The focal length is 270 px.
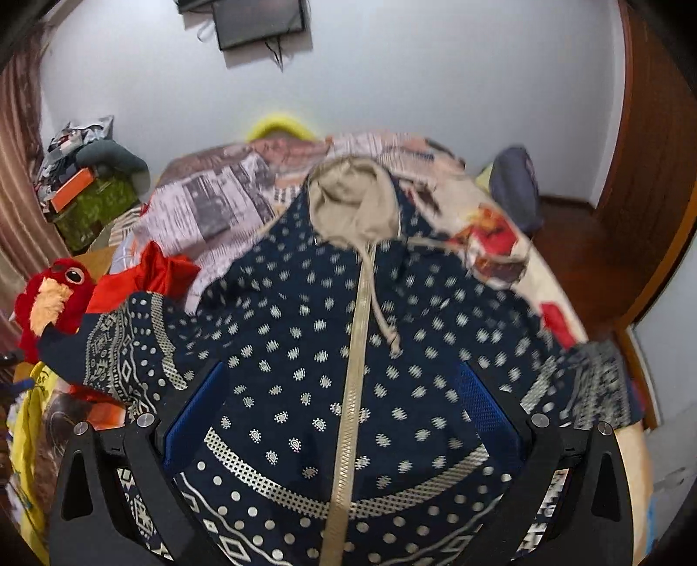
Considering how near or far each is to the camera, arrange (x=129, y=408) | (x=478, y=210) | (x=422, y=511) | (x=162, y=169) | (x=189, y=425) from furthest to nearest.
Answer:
(x=162, y=169), (x=478, y=210), (x=129, y=408), (x=422, y=511), (x=189, y=425)

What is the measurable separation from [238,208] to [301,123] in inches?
36.09

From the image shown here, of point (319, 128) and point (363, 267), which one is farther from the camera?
point (319, 128)

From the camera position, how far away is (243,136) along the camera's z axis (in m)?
1.141

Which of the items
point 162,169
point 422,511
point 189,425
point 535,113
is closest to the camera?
point 189,425

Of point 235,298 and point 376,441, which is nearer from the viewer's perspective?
point 376,441

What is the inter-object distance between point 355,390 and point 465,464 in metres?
0.116

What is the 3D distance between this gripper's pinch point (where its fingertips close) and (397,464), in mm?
115

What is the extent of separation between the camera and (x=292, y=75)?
92.3 centimetres

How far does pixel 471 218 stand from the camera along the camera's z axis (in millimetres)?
403

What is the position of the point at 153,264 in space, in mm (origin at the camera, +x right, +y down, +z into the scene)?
(-280, -35, 330)

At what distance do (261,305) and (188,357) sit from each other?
0.320 ft

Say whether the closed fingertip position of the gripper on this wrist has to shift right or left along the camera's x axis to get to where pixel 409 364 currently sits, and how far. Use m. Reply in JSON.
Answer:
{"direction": "right", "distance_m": 0.060}

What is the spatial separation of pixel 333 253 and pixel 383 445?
206 mm

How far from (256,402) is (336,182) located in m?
0.334

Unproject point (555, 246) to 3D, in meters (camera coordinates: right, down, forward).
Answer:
(1.108, -0.213, 1.054)

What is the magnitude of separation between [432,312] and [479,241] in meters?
0.204

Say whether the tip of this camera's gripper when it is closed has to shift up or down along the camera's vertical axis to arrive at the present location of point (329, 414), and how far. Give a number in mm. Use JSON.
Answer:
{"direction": "down", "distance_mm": 66}

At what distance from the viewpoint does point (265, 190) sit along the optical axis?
0.498 metres

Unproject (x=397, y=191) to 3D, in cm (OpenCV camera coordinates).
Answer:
(8.2, -14.0, 37.0)

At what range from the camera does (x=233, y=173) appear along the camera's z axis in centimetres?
49.6

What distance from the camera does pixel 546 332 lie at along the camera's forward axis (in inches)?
8.79

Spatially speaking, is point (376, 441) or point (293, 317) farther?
point (293, 317)

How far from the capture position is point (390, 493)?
5.97 inches

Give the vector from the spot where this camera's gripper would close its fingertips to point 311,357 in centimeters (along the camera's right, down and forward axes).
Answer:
(-2.8, 2.6, 10.5)

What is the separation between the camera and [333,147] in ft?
1.796

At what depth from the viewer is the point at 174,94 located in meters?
0.903
